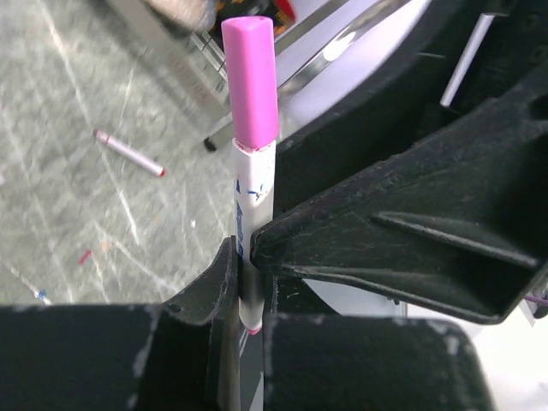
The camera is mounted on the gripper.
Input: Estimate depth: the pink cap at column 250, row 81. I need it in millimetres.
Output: Around 77 millimetres.
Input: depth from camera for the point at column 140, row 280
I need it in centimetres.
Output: Somewhere near 33.5 centimetres.
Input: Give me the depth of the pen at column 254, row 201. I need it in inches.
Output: Approximately 3.8 inches.
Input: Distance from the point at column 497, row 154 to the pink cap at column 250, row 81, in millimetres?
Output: 62 millimetres
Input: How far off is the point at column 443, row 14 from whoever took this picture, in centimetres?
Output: I'd estimate 11.6 centimetres.
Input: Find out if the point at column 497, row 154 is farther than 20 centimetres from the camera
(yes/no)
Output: no
